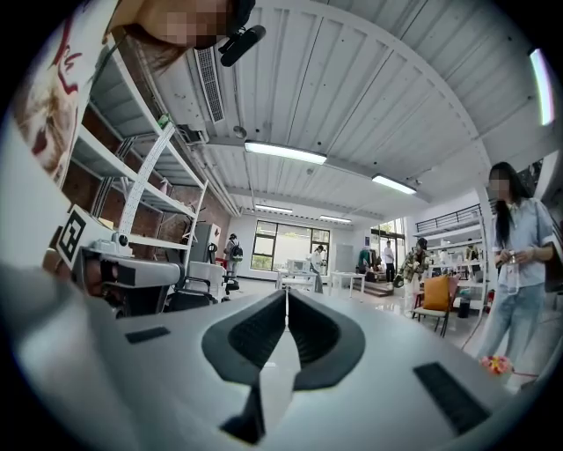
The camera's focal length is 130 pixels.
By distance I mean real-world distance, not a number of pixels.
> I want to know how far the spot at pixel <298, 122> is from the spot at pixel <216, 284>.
I'd say 2.587 meters.
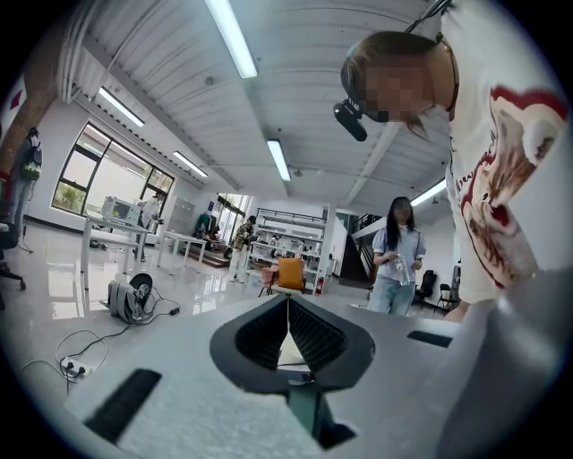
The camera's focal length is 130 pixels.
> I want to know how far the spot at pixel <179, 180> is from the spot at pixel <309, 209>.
I'd say 4.783 meters.
